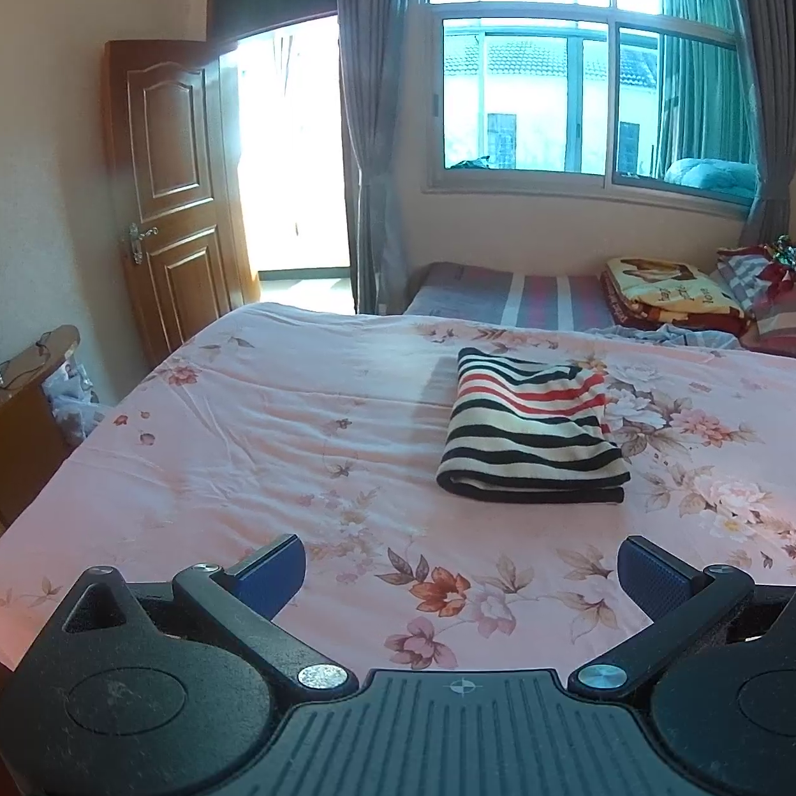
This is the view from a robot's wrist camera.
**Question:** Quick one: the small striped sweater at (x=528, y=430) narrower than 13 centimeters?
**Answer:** no

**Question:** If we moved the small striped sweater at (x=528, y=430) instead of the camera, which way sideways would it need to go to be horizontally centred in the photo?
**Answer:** left

